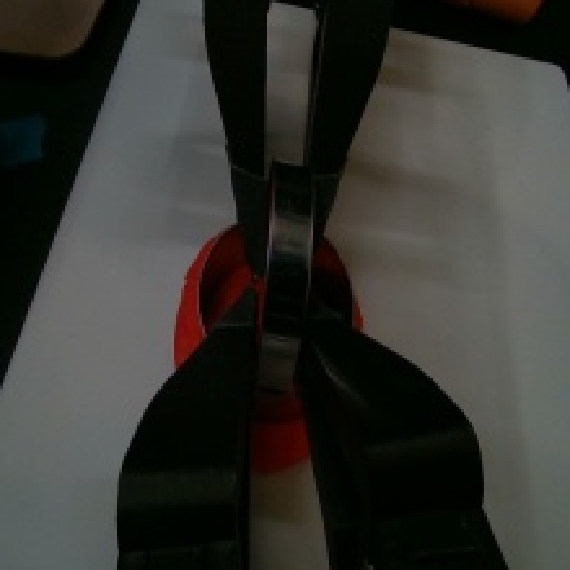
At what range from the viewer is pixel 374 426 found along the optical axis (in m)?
0.079

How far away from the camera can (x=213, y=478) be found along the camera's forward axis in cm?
7.1

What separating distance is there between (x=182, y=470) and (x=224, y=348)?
0.113 ft

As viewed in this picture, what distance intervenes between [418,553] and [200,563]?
0.037m

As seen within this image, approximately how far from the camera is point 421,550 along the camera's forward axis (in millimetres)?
69

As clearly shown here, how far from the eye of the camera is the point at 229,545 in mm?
70

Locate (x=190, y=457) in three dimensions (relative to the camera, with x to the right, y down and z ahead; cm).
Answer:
(-1.7, 2.4, 7.4)

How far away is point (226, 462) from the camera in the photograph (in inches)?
2.88

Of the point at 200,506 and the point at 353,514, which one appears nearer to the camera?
the point at 200,506

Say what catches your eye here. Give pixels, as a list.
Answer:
- dough [187,325]

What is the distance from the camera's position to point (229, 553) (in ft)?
0.228

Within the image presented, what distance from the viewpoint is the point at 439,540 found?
0.070 meters

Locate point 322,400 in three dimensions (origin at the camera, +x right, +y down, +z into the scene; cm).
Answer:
(0.9, 2.1, 10.1)

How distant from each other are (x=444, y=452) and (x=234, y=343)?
54 mm

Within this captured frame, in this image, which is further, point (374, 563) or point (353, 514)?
point (353, 514)

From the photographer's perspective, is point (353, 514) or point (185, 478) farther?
point (353, 514)

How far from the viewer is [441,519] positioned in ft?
0.239
